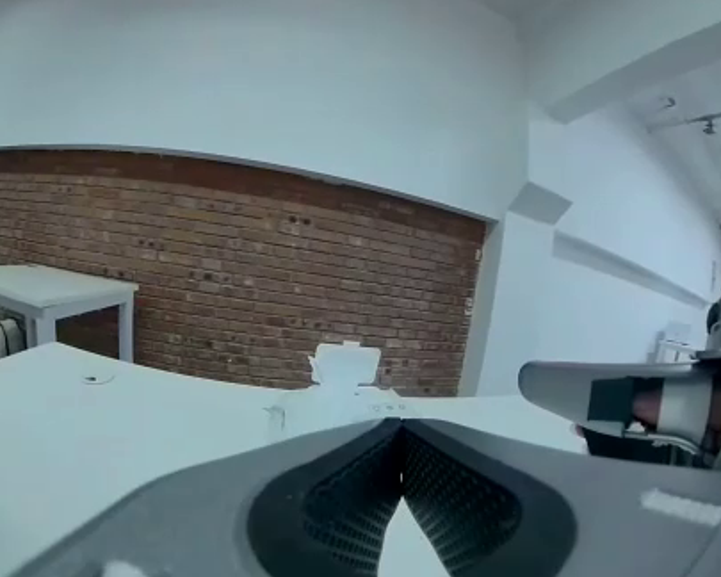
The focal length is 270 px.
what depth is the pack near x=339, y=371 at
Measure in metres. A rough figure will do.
approximately 0.3m

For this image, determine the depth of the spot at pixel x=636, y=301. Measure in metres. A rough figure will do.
approximately 1.9m

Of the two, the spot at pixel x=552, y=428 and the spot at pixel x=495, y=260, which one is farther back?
the spot at pixel x=495, y=260

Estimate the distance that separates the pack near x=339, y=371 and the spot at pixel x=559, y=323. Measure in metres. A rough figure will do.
approximately 2.1m

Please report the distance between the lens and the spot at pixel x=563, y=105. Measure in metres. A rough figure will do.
approximately 1.1m

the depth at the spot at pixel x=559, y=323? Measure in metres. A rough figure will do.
approximately 1.7m

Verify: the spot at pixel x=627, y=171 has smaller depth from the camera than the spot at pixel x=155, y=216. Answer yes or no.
no

